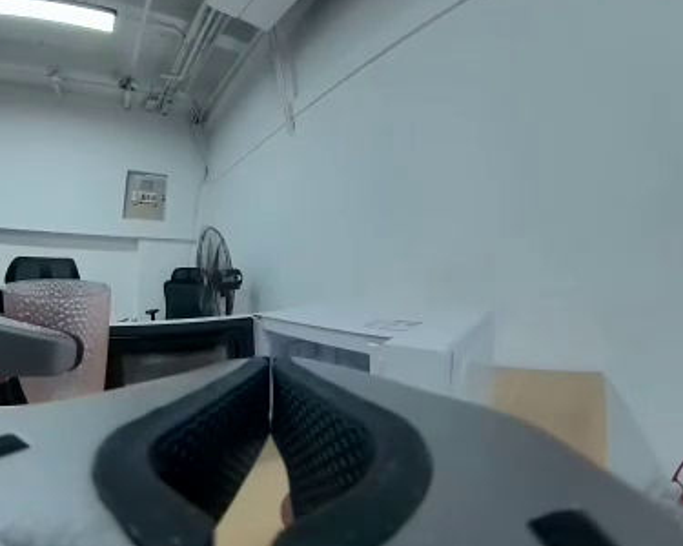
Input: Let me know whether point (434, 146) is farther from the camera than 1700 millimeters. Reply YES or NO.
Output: NO.
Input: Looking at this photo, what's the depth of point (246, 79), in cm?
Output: Somewhere near 200.8 centimeters.
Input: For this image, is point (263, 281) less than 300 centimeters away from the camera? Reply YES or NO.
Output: YES.
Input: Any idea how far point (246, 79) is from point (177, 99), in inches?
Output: 37.4 inches or so.
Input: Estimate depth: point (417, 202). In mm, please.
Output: About 1108 millimeters.
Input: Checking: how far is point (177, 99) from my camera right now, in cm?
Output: The depth is 223.0 centimeters.
